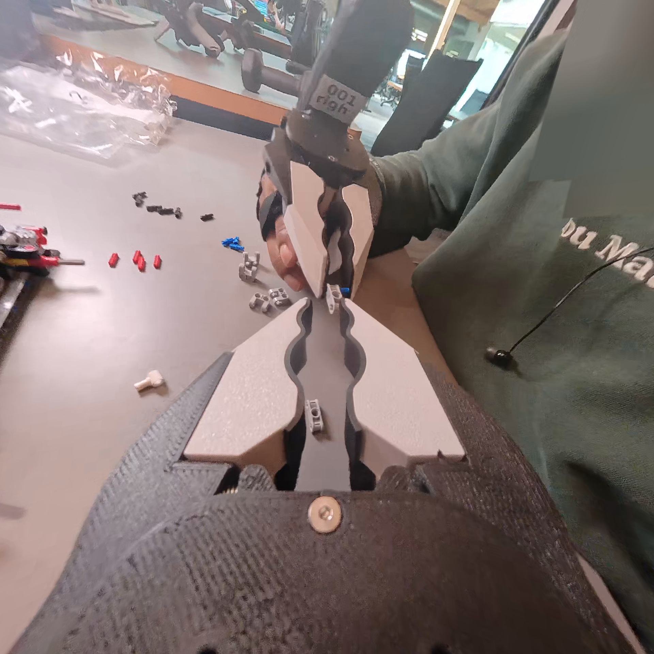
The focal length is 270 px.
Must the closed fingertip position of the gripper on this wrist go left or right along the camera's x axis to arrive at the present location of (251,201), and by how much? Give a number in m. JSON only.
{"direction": "left", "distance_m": 0.108}

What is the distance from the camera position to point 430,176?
39.0cm

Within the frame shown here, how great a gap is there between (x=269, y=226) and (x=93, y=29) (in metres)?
0.805

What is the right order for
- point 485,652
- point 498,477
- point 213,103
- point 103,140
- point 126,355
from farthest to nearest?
1. point 213,103
2. point 103,140
3. point 126,355
4. point 498,477
5. point 485,652

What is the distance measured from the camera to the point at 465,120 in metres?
0.353

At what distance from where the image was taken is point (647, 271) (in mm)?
168

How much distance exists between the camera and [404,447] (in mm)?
66

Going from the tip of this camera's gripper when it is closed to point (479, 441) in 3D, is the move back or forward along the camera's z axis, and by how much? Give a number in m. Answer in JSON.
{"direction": "back", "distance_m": 0.086}

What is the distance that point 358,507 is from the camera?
51 mm

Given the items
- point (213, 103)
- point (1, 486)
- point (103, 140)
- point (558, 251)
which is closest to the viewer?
point (1, 486)

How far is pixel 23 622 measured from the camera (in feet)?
0.349

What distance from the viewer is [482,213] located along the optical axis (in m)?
0.269

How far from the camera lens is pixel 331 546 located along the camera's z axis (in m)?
0.046

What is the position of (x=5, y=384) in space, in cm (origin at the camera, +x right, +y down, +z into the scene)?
(-18.6, 3.3, 15.9)

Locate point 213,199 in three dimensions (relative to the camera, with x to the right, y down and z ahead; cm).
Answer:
(-15.2, -17.1, 36.6)

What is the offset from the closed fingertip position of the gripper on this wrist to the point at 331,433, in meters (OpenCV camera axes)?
(0.003, 0.089, 0.041)

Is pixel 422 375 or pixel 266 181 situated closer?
pixel 422 375

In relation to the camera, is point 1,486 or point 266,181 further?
point 266,181

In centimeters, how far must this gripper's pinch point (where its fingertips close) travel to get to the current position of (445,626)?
12.8

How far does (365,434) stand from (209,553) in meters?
0.039

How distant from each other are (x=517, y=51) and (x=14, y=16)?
86.3 cm

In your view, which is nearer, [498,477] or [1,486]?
[498,477]

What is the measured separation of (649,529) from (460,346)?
0.154 m

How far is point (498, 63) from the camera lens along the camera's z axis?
405.2cm

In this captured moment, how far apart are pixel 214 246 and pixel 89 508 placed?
0.796 feet

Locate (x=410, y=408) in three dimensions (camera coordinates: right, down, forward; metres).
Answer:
(0.023, 0.023, 0.075)

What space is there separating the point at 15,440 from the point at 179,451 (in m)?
0.153
